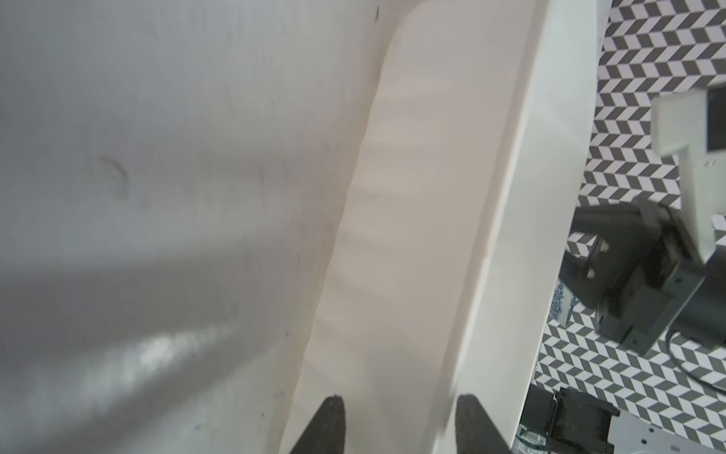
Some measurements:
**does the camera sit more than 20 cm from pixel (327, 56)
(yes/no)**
no

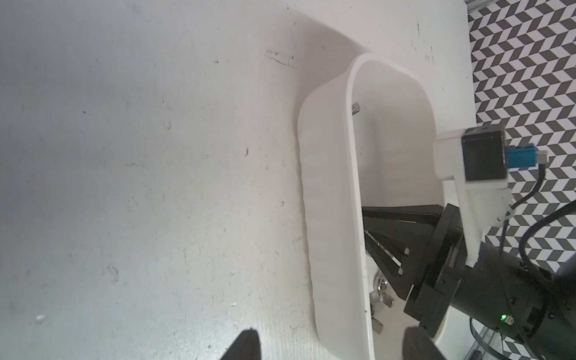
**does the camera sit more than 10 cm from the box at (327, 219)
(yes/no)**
yes

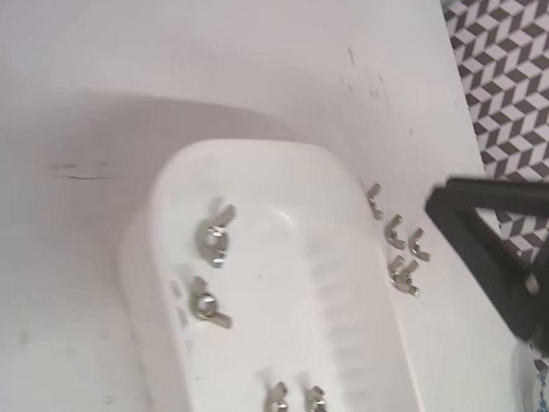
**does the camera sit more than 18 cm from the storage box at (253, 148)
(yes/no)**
yes

